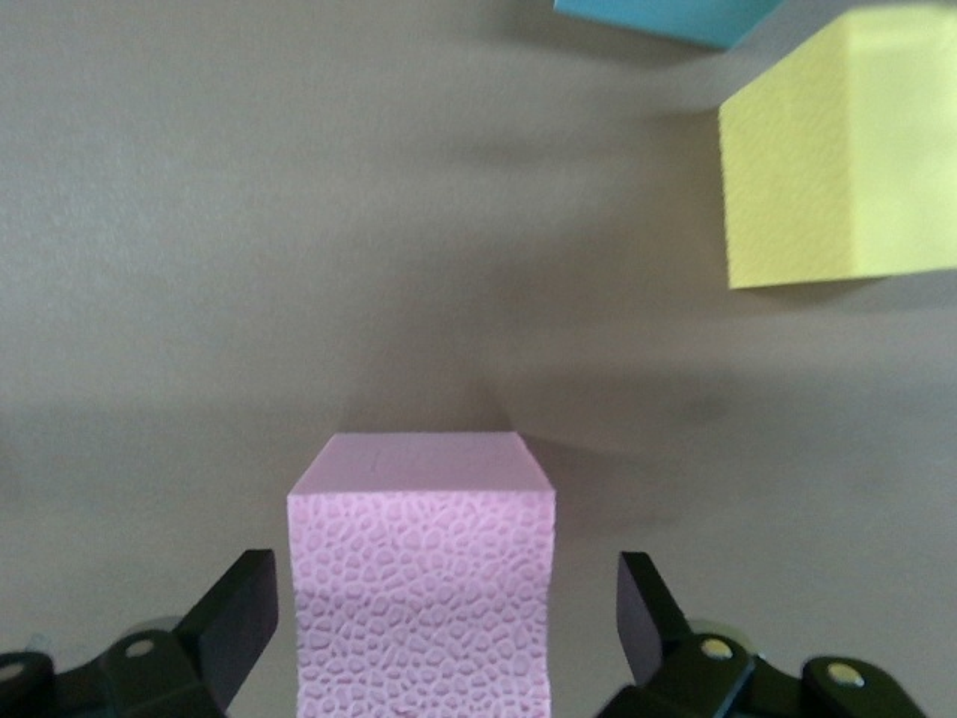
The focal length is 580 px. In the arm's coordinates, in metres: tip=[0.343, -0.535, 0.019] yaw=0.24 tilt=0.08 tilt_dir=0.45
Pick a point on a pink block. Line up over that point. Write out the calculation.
Pink block: at (420, 578)
Spot straight below the gripper: (446, 584)
Gap right in the image ≈ -0.006 m
Gap up in the image ≈ 0.019 m
Image right, in the arm's axes = (cos(yaw), sin(yaw)) = (cos(0.24), sin(0.24)) = (0.971, 0.238)
Image up, in the arm's axes = (-sin(yaw), cos(yaw)) = (-0.238, 0.971)
Move = gap right × image right + gap up × image up = -0.006 × (0.971, 0.238) + 0.019 × (-0.238, 0.971) = (-0.010, 0.017) m
Goal = tip + move = (0.343, -0.535) + (-0.010, 0.017) = (0.333, -0.518) m
Length of the move = √((-0.010)² + 0.017²) = 0.01972 m
Already lined up (within 0.02 m)? 0.01972 < 0.02, so yes
